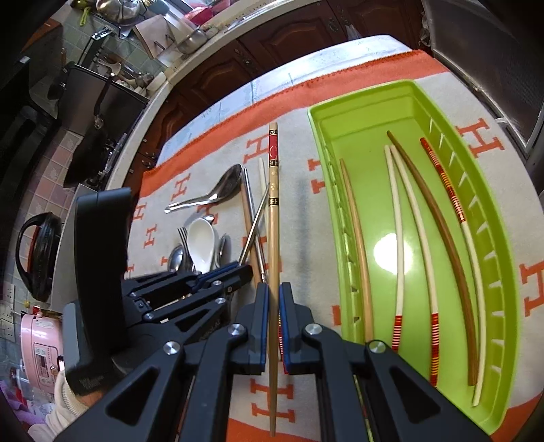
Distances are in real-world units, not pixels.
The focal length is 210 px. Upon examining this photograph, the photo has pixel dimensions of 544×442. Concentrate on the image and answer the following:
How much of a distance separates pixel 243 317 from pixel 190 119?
3.017 feet

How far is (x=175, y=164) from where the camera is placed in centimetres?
39.9

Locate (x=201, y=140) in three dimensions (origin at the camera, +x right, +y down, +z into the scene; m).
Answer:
(-0.144, -0.187, 0.369)

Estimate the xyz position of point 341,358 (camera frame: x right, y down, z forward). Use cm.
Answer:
(2.4, 4.3, 6.0)

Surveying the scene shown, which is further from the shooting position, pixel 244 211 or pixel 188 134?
pixel 188 134

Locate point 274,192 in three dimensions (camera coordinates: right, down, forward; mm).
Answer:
(1, -29, 141)

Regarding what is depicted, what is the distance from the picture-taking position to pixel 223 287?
15.5 cm

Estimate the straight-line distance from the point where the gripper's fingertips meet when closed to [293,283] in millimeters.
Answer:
53

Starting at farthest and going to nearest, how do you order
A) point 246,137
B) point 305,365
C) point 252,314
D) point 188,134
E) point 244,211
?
1. point 188,134
2. point 246,137
3. point 244,211
4. point 252,314
5. point 305,365

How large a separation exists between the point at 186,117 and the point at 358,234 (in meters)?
0.876

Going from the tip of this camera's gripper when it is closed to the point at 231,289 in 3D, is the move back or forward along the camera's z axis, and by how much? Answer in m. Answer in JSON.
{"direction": "forward", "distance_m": 0.036}

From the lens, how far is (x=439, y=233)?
123mm

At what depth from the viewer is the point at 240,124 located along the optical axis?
12.23 inches

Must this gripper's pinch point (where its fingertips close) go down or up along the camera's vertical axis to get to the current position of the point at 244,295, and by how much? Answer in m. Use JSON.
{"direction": "down", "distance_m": 0.025}

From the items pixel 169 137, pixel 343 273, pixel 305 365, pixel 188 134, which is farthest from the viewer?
pixel 169 137

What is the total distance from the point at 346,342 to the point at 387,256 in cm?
9.4

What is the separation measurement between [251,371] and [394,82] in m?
0.242

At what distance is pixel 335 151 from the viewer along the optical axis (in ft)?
0.644

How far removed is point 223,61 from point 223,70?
4.3cm

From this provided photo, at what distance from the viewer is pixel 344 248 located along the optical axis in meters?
0.127

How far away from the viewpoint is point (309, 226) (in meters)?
0.188

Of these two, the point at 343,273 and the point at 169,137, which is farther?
the point at 169,137

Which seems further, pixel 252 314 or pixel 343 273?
pixel 343 273

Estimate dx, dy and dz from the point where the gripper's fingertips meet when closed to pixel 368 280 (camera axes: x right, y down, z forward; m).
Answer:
(0.070, -0.002, 0.012)

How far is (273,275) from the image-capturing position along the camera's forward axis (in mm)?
125

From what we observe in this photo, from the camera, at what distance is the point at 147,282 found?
0.508 feet
